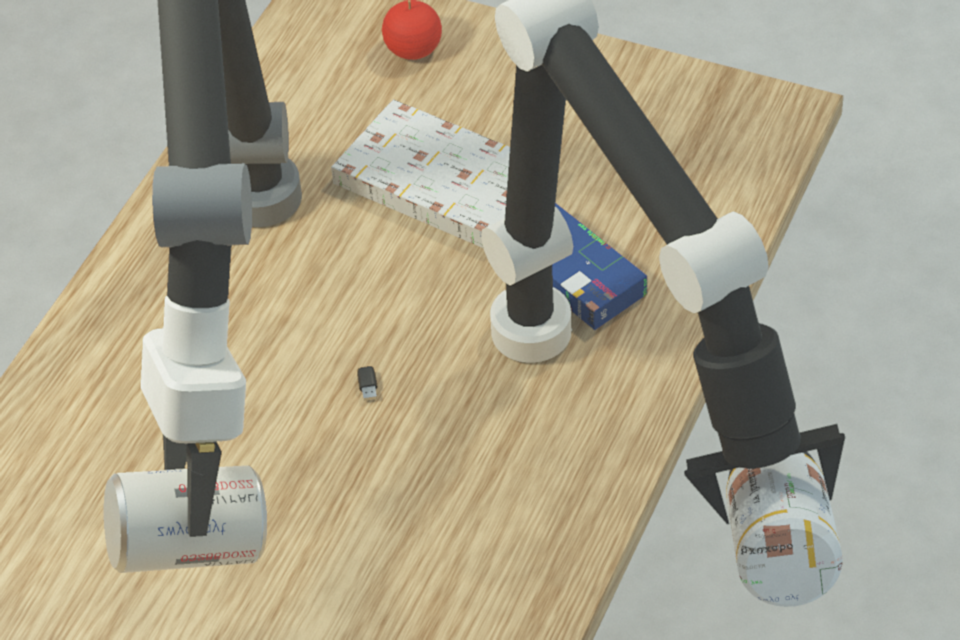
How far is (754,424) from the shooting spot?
1.835 metres

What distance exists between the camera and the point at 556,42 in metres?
1.855

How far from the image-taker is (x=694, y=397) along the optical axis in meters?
2.161

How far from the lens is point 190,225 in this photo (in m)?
1.695

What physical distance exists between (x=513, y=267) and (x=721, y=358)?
319mm

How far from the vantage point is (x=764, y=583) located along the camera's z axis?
1860 millimetres

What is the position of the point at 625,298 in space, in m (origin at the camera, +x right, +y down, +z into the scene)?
(0.133, -0.020, 2.221)

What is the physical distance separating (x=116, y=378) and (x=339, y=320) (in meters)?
0.211

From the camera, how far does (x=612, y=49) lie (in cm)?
246.7

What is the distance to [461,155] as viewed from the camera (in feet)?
7.684

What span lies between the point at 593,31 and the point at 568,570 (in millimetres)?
466

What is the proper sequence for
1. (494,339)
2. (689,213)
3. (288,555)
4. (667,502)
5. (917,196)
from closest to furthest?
(689,213) → (288,555) → (494,339) → (667,502) → (917,196)

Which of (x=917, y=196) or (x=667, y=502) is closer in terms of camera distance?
(x=667, y=502)

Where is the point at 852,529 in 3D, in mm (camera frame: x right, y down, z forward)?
(490, 276, 3187)

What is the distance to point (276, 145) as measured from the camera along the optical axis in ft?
7.393

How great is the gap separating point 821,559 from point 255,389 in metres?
0.588

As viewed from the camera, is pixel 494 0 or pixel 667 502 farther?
pixel 494 0
